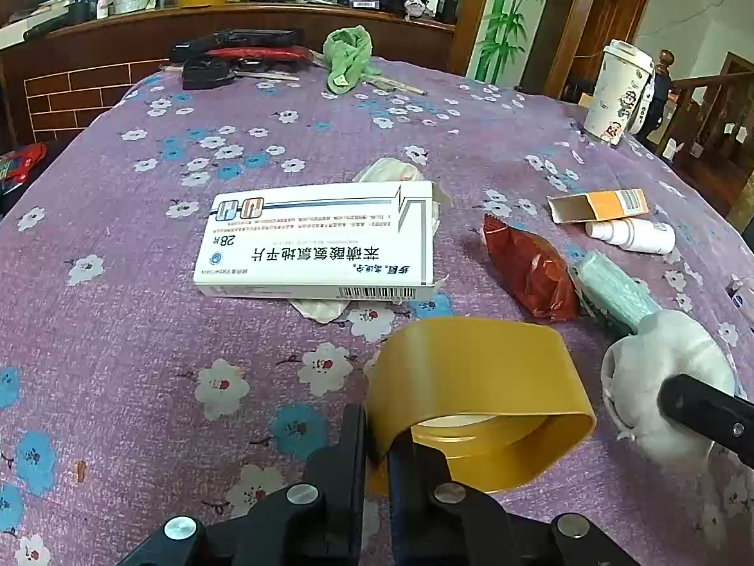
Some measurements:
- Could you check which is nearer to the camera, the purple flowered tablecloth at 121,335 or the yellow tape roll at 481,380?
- The yellow tape roll
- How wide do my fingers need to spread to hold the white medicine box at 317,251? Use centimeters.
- 5 cm
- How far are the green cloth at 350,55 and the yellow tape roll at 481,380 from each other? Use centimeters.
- 50 cm
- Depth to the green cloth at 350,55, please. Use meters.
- 0.44 m
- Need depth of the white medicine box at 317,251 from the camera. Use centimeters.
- 17 cm
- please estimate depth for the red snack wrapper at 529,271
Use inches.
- 8 in
